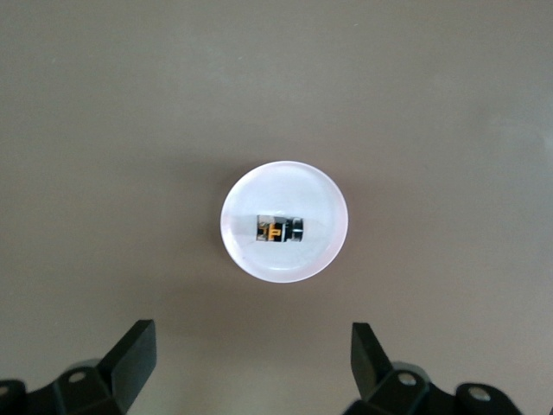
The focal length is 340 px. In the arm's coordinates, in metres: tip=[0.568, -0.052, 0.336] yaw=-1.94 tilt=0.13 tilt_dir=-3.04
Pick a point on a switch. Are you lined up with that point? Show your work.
Switch: at (280, 230)
Where the gripper would land: (255, 198)
Gap right in the image: about 0.034 m
Gap up in the image: about -0.040 m
Image right, in the arm's axes = (cos(yaw), sin(yaw)) = (cos(-1.94), sin(-1.94)) = (-0.361, -0.933)
Image up, in the arm's axes = (-sin(yaw), cos(yaw)) = (0.933, -0.361)
Move = gap right * image right + gap up * image up = 0.034 * (-0.361, -0.933) + (-0.040) * (0.933, -0.361) = (-0.050, -0.017) m
Goal = tip + move = (0.568, -0.052) + (-0.050, -0.017) = (0.518, -0.069) m
Distance to move = sqrt((-0.050)^2 + (-0.017)^2) = 0.053 m
Lined up (within 0.02 m)? 0.053 >= 0.02, so no
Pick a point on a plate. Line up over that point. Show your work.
Plate: at (251, 251)
Where the gripper would land: (255, 198)
Gap right in the image: about -0.008 m
Gap up in the image: about -0.081 m
Image right, in the arm's axes = (cos(yaw), sin(yaw)) = (cos(-1.94), sin(-1.94)) = (-0.361, -0.933)
Image up, in the arm's axes = (-sin(yaw), cos(yaw)) = (0.933, -0.361)
Move = gap right * image right + gap up * image up = -0.008 * (-0.361, -0.933) + (-0.081) * (0.933, -0.361) = (-0.073, 0.037) m
Goal = tip + move = (0.568, -0.052) + (-0.073, 0.037) = (0.495, -0.015) m
Distance to move = sqrt((-0.073)^2 + 0.037^2) = 0.082 m
Already lined up (within 0.02 m)? 0.082 >= 0.02, so no
